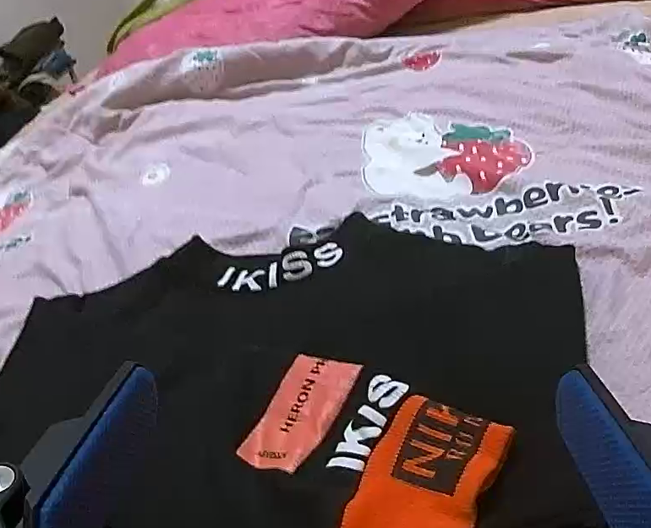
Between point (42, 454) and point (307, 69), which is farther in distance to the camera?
point (307, 69)

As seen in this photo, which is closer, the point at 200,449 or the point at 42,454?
the point at 42,454

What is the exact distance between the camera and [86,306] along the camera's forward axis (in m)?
0.380

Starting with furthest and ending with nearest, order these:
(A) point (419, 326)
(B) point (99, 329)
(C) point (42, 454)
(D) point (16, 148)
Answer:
(D) point (16, 148) > (B) point (99, 329) > (A) point (419, 326) > (C) point (42, 454)

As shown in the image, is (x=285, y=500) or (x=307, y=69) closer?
(x=285, y=500)

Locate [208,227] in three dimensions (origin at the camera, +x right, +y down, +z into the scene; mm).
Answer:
(-100, -30, 435)

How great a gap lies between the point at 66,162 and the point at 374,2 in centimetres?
49.7

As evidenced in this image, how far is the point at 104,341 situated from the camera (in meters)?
0.340

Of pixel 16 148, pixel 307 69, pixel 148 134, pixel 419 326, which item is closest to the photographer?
pixel 419 326

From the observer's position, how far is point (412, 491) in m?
0.196

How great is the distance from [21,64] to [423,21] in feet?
6.201

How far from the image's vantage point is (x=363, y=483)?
20.5 centimetres

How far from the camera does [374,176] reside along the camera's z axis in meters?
0.432

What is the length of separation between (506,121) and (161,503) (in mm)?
408

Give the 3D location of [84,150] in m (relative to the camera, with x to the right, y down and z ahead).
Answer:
(-0.323, -0.146, 0.629)

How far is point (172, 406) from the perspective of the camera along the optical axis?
279mm

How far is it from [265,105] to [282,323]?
35.6 cm

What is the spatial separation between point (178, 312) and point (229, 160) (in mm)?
216

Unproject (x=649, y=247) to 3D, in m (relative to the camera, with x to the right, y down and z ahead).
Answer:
(0.195, -0.007, 0.270)

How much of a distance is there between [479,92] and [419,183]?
170 mm

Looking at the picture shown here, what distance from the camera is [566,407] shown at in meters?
0.110

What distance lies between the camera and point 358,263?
13.17 inches

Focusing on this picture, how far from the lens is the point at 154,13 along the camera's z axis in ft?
3.478
